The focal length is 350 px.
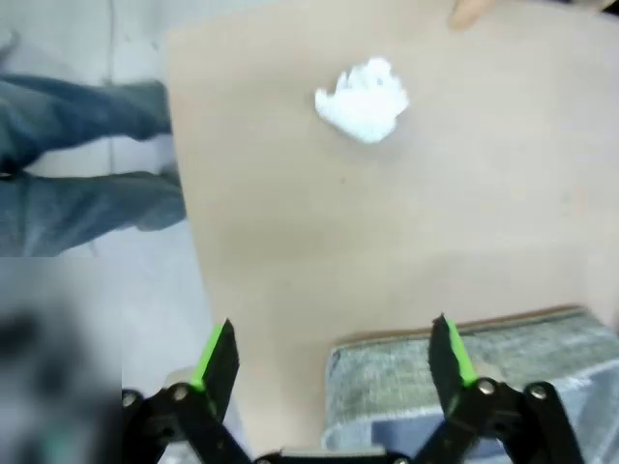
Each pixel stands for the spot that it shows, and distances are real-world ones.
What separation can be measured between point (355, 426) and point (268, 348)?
0.109m

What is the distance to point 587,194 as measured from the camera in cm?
23.8

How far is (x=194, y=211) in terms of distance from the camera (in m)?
0.276

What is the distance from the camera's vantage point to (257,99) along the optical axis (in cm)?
24.7

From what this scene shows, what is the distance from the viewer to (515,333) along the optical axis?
0.260m

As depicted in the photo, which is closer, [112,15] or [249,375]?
[249,375]

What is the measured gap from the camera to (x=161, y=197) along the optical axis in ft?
2.956

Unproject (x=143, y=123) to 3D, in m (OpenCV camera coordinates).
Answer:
(-0.483, -0.327, 0.887)

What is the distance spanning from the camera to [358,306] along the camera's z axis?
28.7 cm

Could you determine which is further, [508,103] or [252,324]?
[252,324]

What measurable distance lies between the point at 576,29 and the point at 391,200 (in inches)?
9.21

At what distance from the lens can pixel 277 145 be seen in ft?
0.838

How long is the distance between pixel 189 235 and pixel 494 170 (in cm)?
113.1

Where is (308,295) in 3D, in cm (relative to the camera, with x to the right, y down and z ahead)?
(-0.4, 4.8, 28.8)

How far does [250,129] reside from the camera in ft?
0.831

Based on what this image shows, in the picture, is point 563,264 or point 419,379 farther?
point 563,264

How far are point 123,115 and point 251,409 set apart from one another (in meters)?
0.790

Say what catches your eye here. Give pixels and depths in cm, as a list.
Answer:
- white paper ball [364, 99]: 21.3 cm
